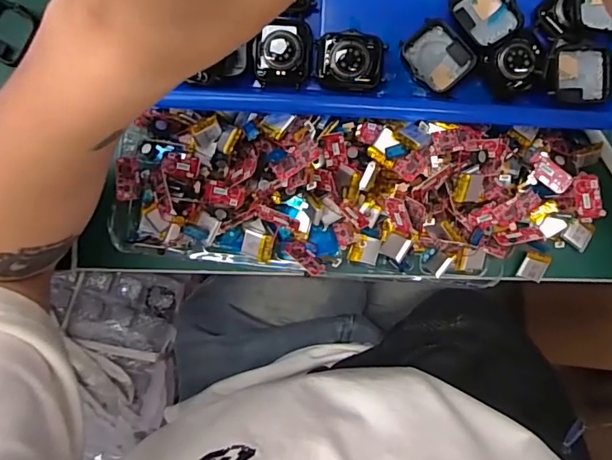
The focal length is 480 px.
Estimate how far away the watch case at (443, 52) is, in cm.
31.4
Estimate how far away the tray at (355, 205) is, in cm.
31.0
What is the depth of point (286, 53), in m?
0.307
